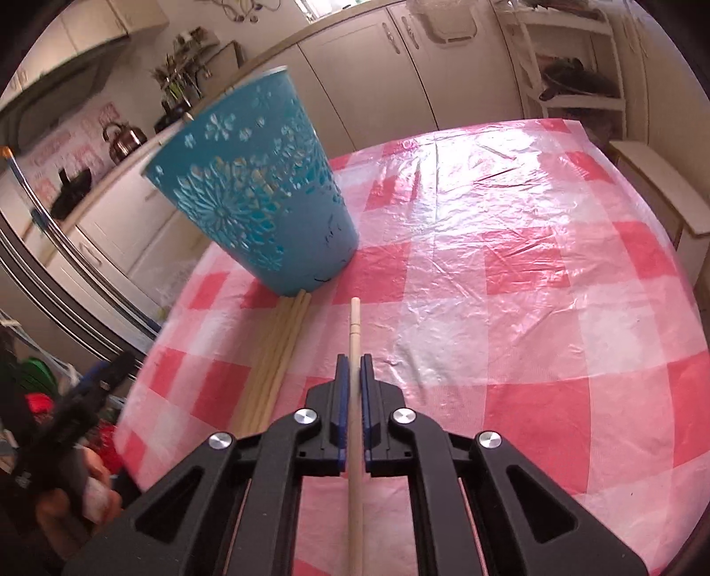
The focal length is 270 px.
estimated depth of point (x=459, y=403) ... 4.7 inches
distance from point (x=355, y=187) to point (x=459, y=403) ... 10.3 inches
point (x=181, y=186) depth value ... 5.2 inches
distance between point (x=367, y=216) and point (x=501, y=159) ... 6.0 inches
